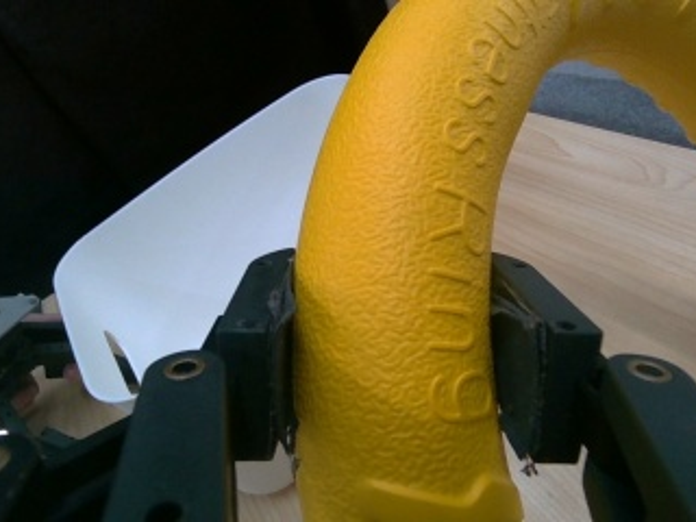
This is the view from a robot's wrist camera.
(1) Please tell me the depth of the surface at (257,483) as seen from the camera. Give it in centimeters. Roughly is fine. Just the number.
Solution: 29
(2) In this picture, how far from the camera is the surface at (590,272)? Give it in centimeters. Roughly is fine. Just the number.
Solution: 34
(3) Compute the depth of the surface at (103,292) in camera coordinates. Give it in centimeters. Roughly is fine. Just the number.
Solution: 34
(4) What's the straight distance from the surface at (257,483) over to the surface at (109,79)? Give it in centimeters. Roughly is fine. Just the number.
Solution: 122
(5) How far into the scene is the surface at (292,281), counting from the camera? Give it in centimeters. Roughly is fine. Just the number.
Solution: 9
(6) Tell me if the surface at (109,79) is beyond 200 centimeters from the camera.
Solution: no
